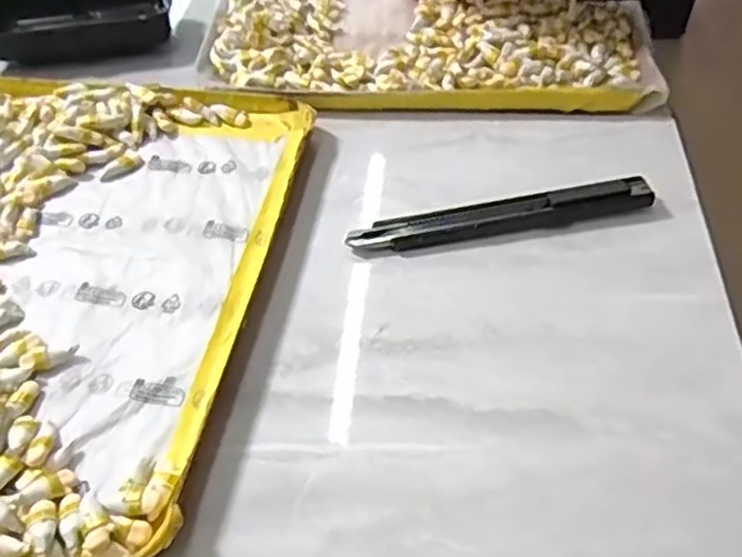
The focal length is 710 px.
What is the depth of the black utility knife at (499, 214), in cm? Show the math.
Edge pixels: (347, 245), (653, 191)
Actual span parallel to the image plane ≈ 13.5 cm
Span in pixels = √((653 − 347)² + (245 − 191)²) = 311 px
Distance from the camera = focal length × actual span ÷ span in pixels = 710 × 13.5 ÷ 311 = 30.8 cm
